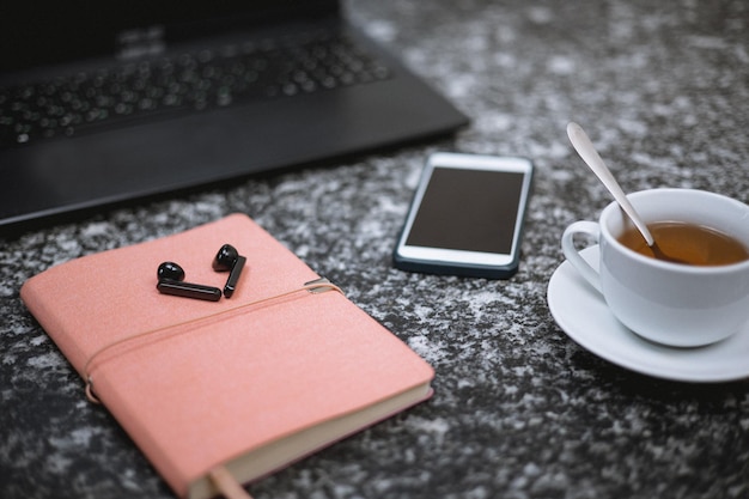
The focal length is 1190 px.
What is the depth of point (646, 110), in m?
0.901
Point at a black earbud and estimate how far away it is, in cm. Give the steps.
Location: (182, 287)
Endpoints: (157, 273), (220, 298)
Apparent span = √((220 − 157)² + (298 − 273)²) = 68 px
Physical span ≈ 3.7 cm
Depth = focal length × physical span ÷ apparent span = 1190 × 3.7 ÷ 68 = 64.8 cm
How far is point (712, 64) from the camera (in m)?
0.986
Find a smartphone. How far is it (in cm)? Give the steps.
Location: (467, 217)
Endpoints: (410, 271), (525, 158)
Apparent span = √((525 − 410)² + (271 − 158)²) = 161 px
Physical span ≈ 9.9 cm
Depth = focal length × physical span ÷ apparent span = 1190 × 9.9 ÷ 161 = 73.2 cm
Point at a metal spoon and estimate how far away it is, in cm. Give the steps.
Location: (612, 186)
Endpoints: (568, 123), (675, 262)
Apparent span = √((675 − 568)² + (262 − 123)²) = 175 px
Physical span ≈ 9.5 cm
Depth = focal length × physical span ÷ apparent span = 1190 × 9.5 ÷ 175 = 64.6 cm
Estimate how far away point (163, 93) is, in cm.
86.7
